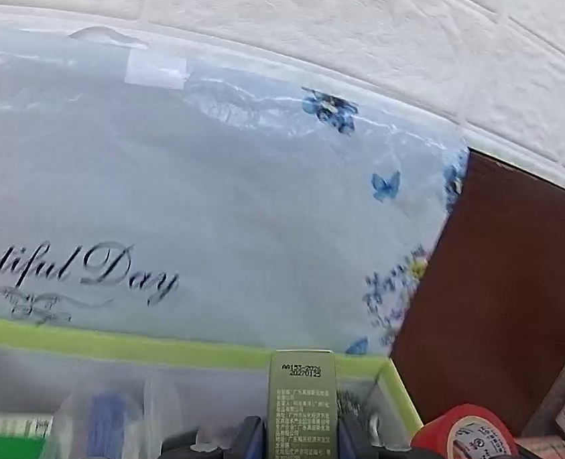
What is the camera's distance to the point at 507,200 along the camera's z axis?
1.012 feet

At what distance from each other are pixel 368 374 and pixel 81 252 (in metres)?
0.204

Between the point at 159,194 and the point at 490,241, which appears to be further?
the point at 490,241

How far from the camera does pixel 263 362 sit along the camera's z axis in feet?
0.994

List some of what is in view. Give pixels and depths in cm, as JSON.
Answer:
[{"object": "lime-green box", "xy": [147, 346], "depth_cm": 28.0}, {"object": "small olive-gold carton", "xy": [301, 442], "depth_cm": 13.4}]

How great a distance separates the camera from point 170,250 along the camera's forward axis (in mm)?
269

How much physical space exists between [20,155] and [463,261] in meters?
0.278

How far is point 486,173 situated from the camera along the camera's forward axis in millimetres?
297

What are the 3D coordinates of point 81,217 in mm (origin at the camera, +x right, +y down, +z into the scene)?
(-106, -9, 249)

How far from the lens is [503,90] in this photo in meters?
0.296

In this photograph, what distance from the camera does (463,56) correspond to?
0.282m

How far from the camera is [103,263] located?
262 mm

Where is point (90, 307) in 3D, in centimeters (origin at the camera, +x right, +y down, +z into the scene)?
(-11.2, 4.2, 27.1)

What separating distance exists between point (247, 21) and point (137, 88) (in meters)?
0.069

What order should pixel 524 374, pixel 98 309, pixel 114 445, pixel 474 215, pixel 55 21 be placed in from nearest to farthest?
pixel 55 21, pixel 114 445, pixel 98 309, pixel 474 215, pixel 524 374

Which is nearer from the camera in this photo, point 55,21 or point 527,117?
point 55,21

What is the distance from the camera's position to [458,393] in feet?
1.243

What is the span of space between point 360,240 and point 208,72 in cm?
13.1
